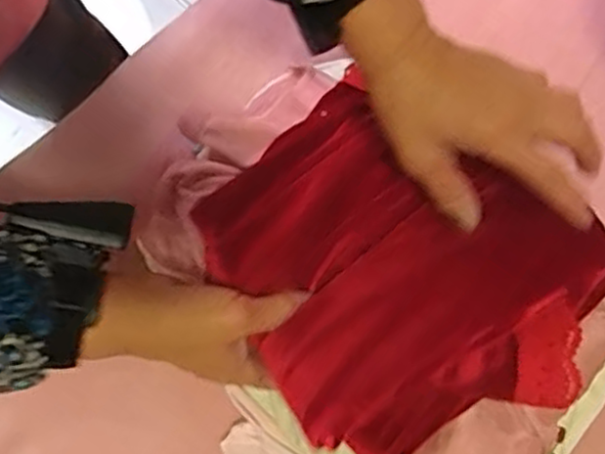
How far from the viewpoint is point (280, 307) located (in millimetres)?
446

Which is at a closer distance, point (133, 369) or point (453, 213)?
point (453, 213)

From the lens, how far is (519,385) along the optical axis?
426 mm

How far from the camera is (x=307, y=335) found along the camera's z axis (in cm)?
44.3

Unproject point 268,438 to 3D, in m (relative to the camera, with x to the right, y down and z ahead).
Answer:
(-0.025, 0.160, 0.533)

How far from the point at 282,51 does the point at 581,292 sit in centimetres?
34.2

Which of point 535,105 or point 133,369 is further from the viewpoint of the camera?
point 133,369

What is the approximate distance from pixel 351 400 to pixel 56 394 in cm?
26.3

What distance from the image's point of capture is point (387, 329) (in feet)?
1.40

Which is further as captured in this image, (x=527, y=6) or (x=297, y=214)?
(x=527, y=6)

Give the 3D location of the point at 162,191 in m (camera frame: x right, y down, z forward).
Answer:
(-0.105, -0.027, 0.528)

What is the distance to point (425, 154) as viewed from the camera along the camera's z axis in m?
0.40

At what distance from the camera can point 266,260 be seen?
46.7 cm

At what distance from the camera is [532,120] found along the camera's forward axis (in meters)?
0.40

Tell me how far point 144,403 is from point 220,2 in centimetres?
35.1

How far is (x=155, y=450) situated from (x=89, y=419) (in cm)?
5.7

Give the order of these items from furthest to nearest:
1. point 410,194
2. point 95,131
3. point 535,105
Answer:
point 95,131 → point 410,194 → point 535,105

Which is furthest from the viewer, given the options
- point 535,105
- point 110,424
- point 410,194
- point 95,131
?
point 95,131

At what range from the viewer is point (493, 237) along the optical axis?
1.390ft

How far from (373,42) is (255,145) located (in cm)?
17.3

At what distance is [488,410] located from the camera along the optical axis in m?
0.45

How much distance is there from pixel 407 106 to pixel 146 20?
0.92 m

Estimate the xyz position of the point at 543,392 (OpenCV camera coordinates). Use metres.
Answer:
(0.148, 0.101, 0.423)
